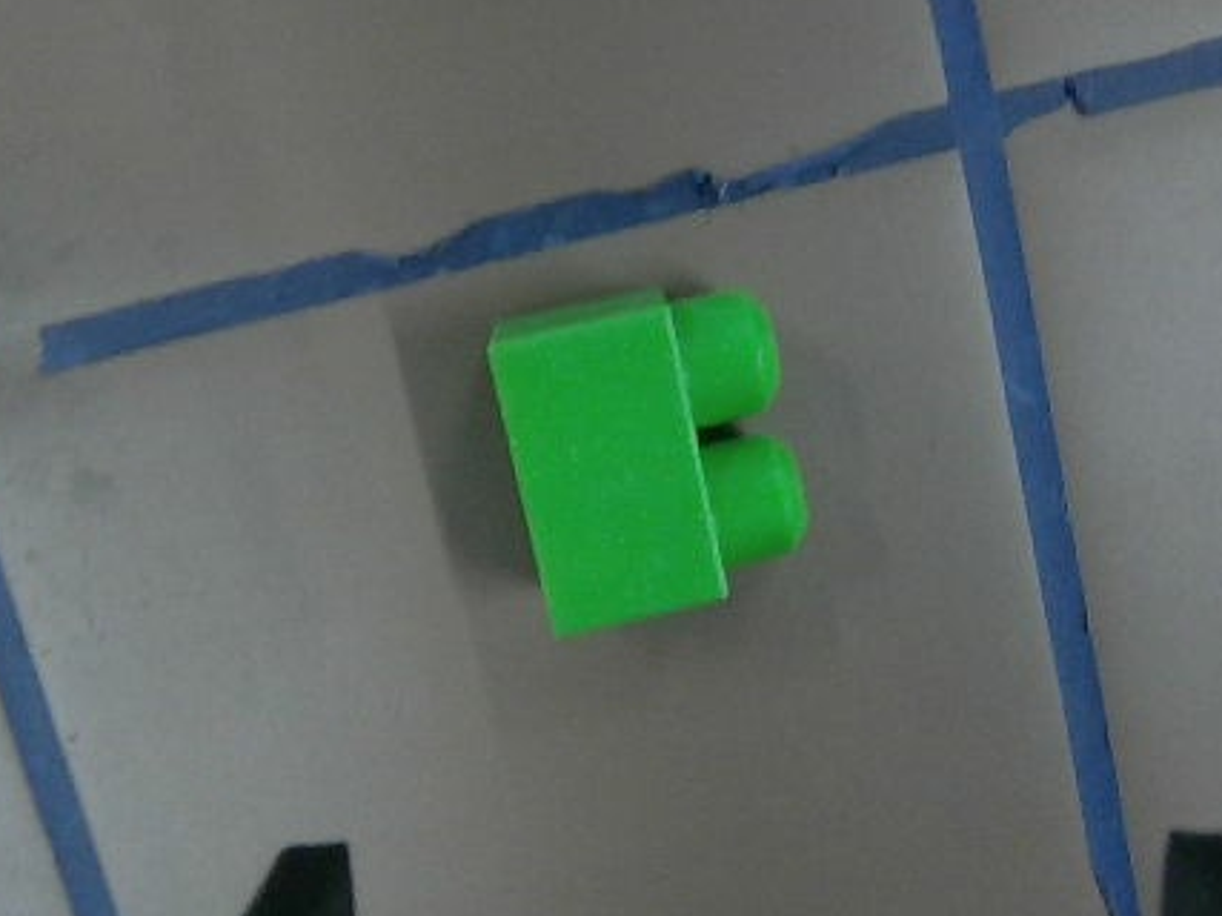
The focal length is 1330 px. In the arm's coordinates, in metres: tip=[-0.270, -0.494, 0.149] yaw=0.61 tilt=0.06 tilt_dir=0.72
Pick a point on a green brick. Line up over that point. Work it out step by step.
Green brick: at (642, 510)
Where the gripper would land: (678, 611)
Error right in the picture ~ -0.007 m
Error up in the picture ~ 0.022 m
Picture right, in the arm's axes = (cos(yaw), sin(yaw)) = (cos(0.61), sin(0.61)) = (0.820, 0.573)
Picture up, in the arm's axes = (-sin(yaw), cos(yaw)) = (-0.573, 0.820)
Move = error right * picture right + error up * picture up = -0.007 * (0.820, 0.573) + 0.022 * (-0.573, 0.820) = (-0.018, 0.014) m
Goal = tip + move = (-0.270, -0.494) + (-0.018, 0.014) = (-0.288, -0.480) m
Length of the move = sqrt((-0.018)**2 + 0.014**2) = 0.023 m
Lined up before moving (within 0.02 m)? 0.023 >= 0.02, so no
